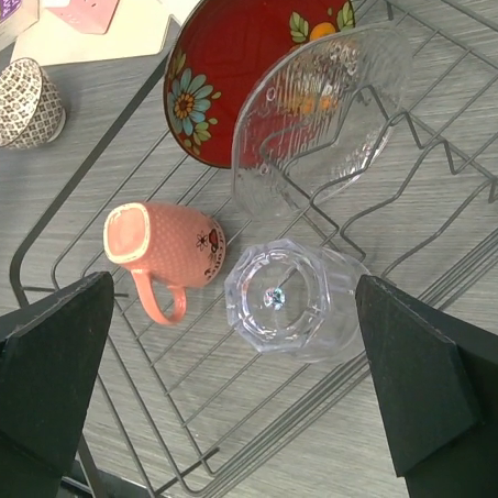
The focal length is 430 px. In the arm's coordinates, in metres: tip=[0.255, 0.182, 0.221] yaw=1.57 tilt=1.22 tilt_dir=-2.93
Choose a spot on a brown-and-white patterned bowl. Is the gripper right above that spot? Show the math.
Brown-and-white patterned bowl: at (30, 123)
Spot straight below the gripper: (328, 312)
Gap right in the image ≈ -0.350 m
Gap up in the image ≈ 0.233 m
Image right, in the arm's axes = (cos(yaw), sin(yaw)) = (cos(1.57), sin(1.57)) = (0.001, 1.000)
Image up, in the arm's axes = (-sin(yaw), cos(yaw)) = (-1.000, 0.001)
Move = gap right × image right + gap up × image up = -0.350 × (0.001, 1.000) + 0.233 × (-1.000, 0.001) = (-0.233, -0.350) m
Target = tip + move = (0.255, 0.182) + (-0.233, -0.350) = (0.022, -0.168) m
Distance to move = √((-0.233)² + (-0.350)²) = 0.420 m
Lined up (within 0.02 m)? 0.420 ≥ 0.02, so no
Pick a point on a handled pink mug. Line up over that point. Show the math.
Handled pink mug: at (168, 244)
Spot straight below the gripper: (328, 312)
Gap right in the image ≈ -0.119 m
Gap up in the image ≈ 0.055 m
Image right, in the arm's axes = (cos(yaw), sin(yaw)) = (cos(1.57), sin(1.57)) = (0.001, 1.000)
Image up, in the arm's axes = (-sin(yaw), cos(yaw)) = (-1.000, 0.001)
Move = gap right × image right + gap up × image up = -0.119 × (0.001, 1.000) + 0.055 × (-1.000, 0.001) = (-0.055, -0.119) m
Target = tip + move = (0.255, 0.182) + (-0.055, -0.119) = (0.200, 0.063) m
Distance to move = √((-0.055)² + (-0.119)²) = 0.131 m
Already lined up (within 0.02 m)? 0.131 ≥ 0.02, so no
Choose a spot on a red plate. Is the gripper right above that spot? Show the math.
Red plate: at (262, 13)
Spot straight below the gripper: (328, 312)
Gap right in the image ≈ -0.028 m
Gap up in the image ≈ 0.197 m
Image right, in the arm's axes = (cos(yaw), sin(yaw)) = (cos(1.57), sin(1.57)) = (0.001, 1.000)
Image up, in the arm's axes = (-sin(yaw), cos(yaw)) = (-1.000, 0.001)
Move = gap right × image right + gap up × image up = -0.028 × (0.001, 1.000) + 0.197 × (-1.000, 0.001) = (-0.197, -0.028) m
Target = tip + move = (0.255, 0.182) + (-0.197, -0.028) = (0.058, 0.154) m
Distance to move = √((-0.197)² + (-0.028)²) = 0.199 m
Lined up (within 0.02 m)? 0.199 ≥ 0.02, so no
